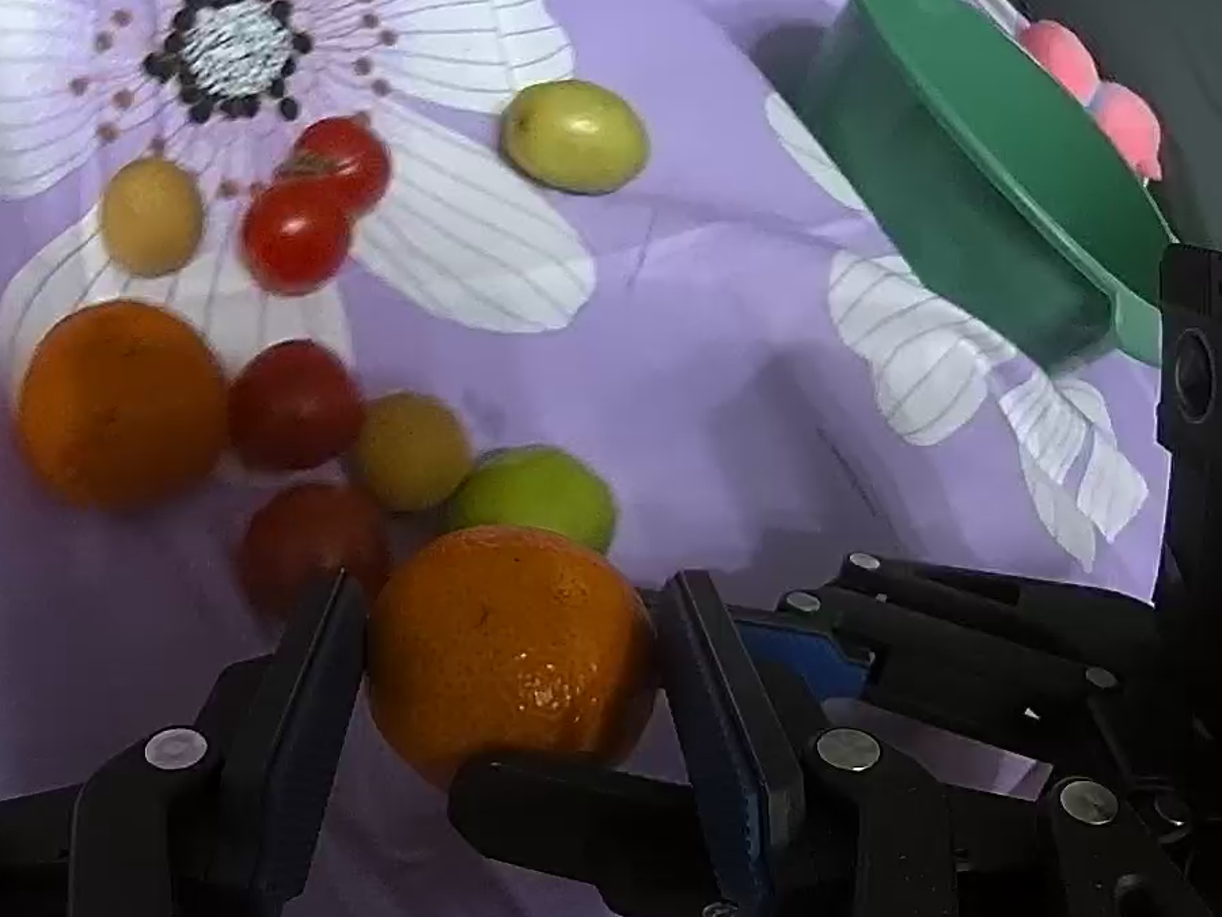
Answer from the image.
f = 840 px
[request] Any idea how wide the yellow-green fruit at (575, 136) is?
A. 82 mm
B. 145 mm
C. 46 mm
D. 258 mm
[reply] C. 46 mm
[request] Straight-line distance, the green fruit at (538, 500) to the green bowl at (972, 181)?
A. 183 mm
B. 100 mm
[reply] A. 183 mm
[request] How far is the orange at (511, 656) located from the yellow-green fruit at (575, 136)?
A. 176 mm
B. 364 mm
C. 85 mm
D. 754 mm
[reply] A. 176 mm
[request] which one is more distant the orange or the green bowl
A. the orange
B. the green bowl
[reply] B. the green bowl
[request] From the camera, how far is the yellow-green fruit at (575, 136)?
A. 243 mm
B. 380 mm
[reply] A. 243 mm
